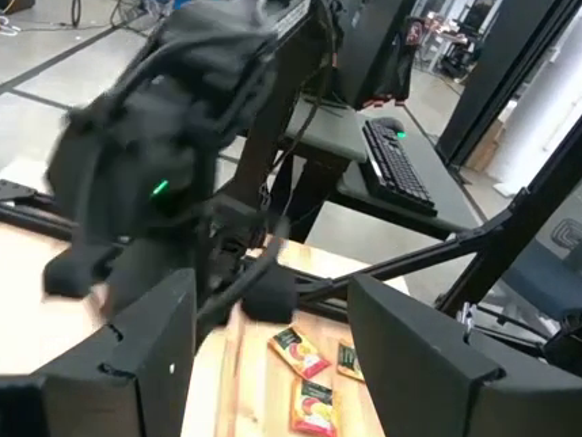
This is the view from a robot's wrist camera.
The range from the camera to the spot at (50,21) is 378.8 centimetres.
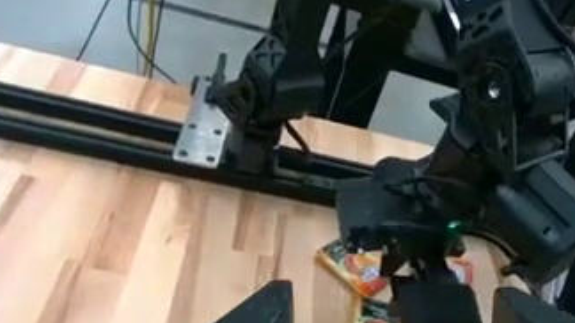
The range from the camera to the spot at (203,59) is 251.0 centimetres.
